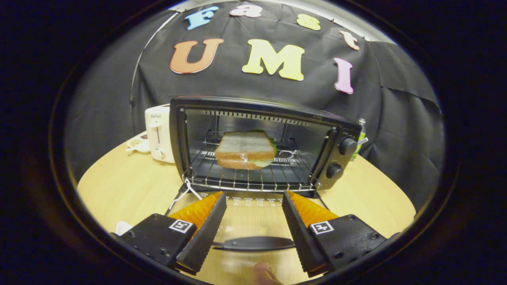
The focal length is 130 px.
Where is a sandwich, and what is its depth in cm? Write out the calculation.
Pixel: (244, 150)
Edges: (215, 150), (276, 150)
Size in the image = 276 − 215 = 61 px
True size ≈ 9.7 cm
Distance = focal length × true size / size in the image = 130 × 9.7 / 61 = 20.7 cm
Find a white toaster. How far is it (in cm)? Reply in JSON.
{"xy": [159, 134], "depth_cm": 22.7}
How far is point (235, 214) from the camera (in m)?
0.180
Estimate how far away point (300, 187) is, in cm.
21.9
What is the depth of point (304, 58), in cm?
52.6
